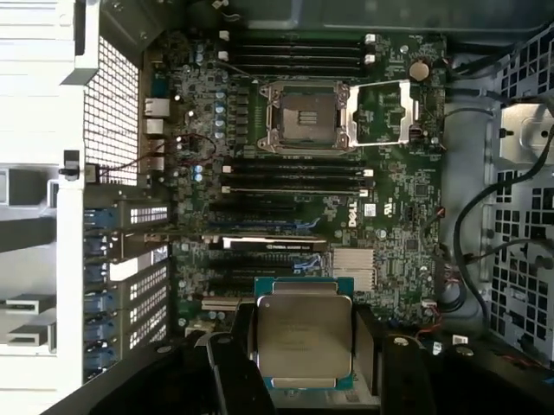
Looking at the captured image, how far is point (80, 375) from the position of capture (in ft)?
0.714

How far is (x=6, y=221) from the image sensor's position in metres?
0.325

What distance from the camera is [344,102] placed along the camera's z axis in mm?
354

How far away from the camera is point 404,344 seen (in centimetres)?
10.9

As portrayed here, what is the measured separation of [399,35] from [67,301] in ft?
1.259

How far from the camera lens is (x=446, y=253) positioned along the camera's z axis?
377mm

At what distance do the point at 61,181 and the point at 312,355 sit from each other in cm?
18.4

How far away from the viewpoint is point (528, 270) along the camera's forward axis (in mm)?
317

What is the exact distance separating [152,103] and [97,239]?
151 mm

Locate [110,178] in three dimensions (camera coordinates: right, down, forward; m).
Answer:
(-0.134, -0.026, 0.272)

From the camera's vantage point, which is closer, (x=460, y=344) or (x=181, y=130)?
(x=460, y=344)

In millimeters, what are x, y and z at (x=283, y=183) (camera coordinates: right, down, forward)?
(6, -29, 359)

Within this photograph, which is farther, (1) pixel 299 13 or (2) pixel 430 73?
(2) pixel 430 73

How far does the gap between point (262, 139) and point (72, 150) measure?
0.618 ft

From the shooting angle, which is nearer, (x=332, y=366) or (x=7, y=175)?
(x=332, y=366)

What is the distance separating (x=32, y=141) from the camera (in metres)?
0.385

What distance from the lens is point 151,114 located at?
330 mm

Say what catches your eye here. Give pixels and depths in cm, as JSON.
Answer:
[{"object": "cpu", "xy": [303, 332], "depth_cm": 15.5}]
